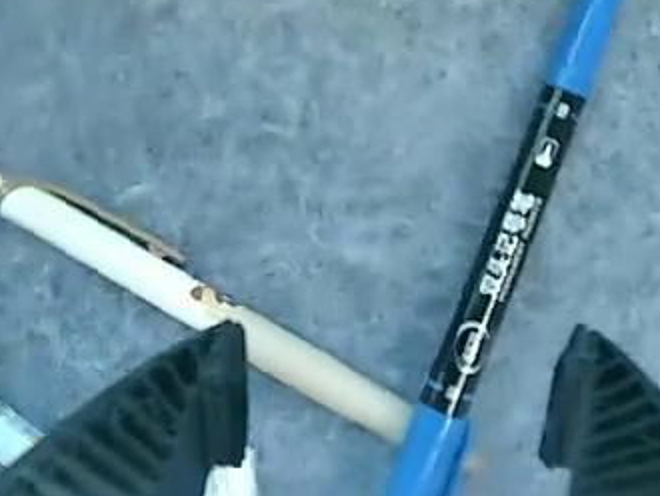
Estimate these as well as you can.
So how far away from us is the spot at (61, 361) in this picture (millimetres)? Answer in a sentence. I'd say 236 mm.
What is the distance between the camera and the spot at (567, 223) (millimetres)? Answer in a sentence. It's roughly 205 mm from the lens.
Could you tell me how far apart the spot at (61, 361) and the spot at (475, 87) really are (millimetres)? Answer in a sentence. That's roughly 126 mm.
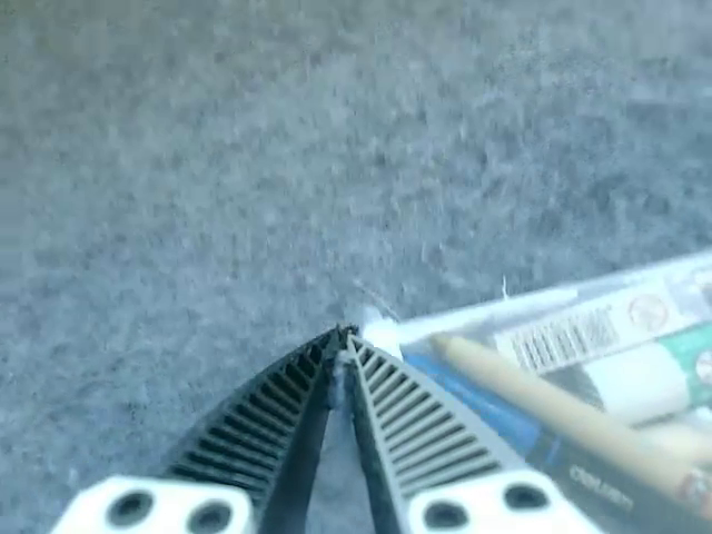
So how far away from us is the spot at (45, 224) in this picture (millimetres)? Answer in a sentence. I'd say 221 mm.
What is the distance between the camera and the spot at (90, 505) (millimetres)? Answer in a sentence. It's roughly 73 mm from the lens.
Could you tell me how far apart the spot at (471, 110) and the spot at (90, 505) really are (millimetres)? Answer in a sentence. That's roughly 196 mm.
